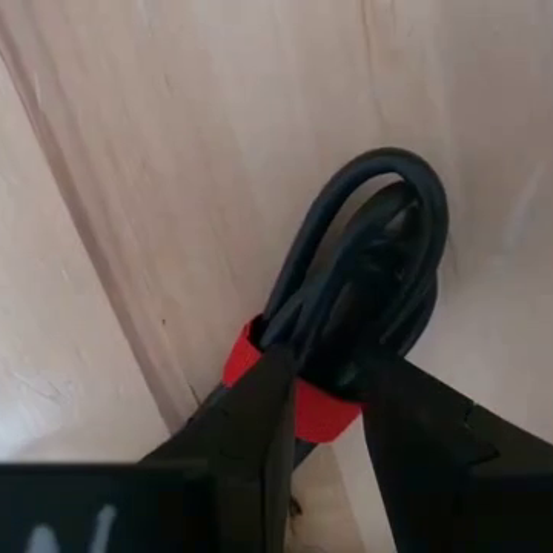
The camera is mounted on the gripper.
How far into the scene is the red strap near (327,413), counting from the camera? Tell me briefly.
Measured from the camera, the red strap near (327,413) is 11.9cm away.

